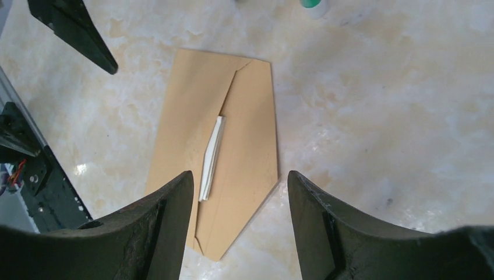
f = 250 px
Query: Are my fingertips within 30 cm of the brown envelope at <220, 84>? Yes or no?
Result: yes
